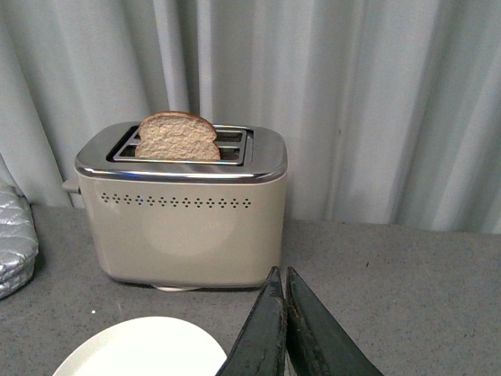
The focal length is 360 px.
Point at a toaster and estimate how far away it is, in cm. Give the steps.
Pixel: (177, 225)
Opposite edges: (84, 204), (283, 209)
Span in pixels = sqrt((283 - 84)^2 + (209 - 204)^2) = 199 px
Physical span ≈ 23.3 cm
Distance = focal length * physical span / span in pixels = 360 * 23.3 / 199 = 42.2 cm
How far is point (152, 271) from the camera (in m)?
0.459
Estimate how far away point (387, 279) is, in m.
0.507
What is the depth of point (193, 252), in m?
0.437
